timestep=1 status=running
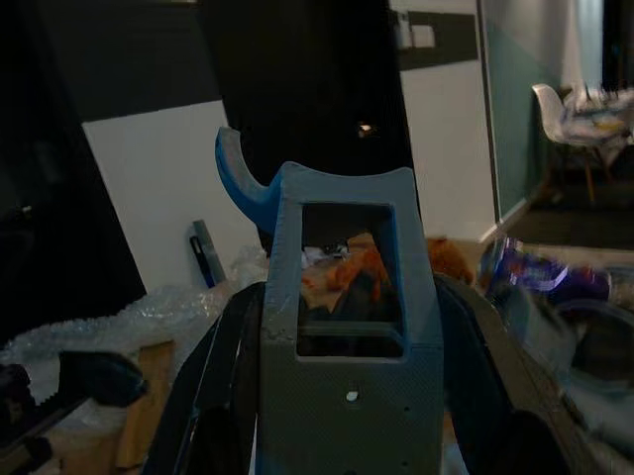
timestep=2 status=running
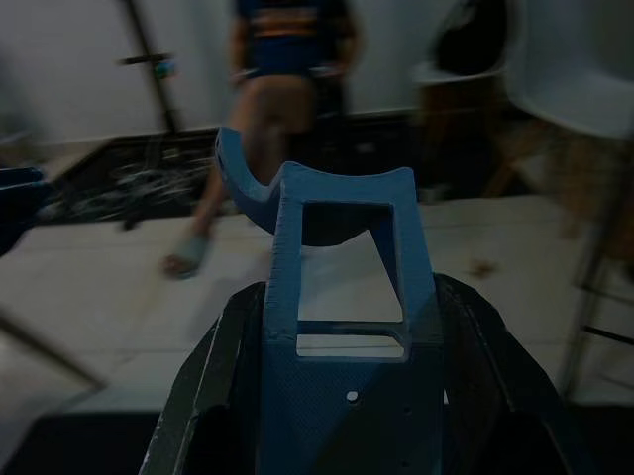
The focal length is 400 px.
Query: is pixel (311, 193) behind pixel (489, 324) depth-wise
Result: Yes.
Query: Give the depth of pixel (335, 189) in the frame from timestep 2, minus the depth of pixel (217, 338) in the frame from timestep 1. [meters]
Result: 0.027
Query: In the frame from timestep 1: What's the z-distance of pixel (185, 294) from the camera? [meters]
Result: 0.436
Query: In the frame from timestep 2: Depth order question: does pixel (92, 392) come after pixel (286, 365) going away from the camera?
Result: Yes.
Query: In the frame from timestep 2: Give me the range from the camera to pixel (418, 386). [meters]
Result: 0.085
